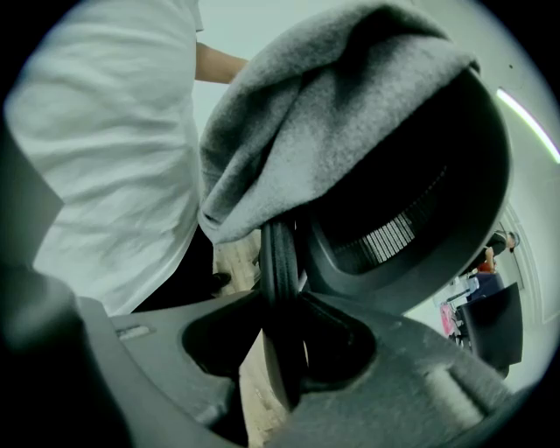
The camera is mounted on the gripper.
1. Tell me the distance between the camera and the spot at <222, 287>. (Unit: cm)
approximately 102.3 cm
